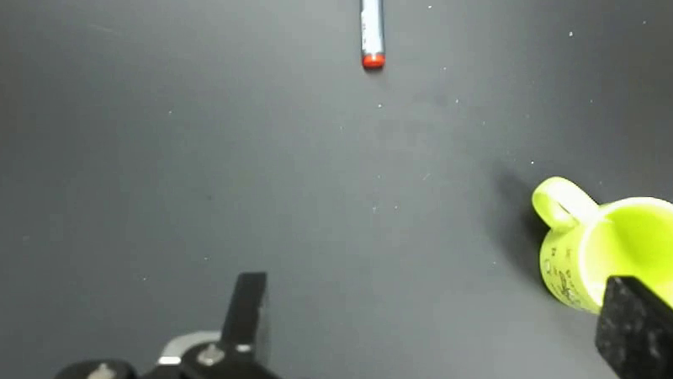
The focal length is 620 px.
**Okay, the spot at (469,327) versus the spot at (670,261): which one's closer to the camera? Format: JSON**
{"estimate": "spot at (670,261)"}

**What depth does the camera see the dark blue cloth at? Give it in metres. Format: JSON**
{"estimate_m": null}

**Tell me the distance between the spot at (385,88) and the spot at (405,104). Give it in metres. Format: JSON**
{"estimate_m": 0.023}

**What's the camera's distance to the marker? Give it in metres. Format: JSON**
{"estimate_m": 0.543}

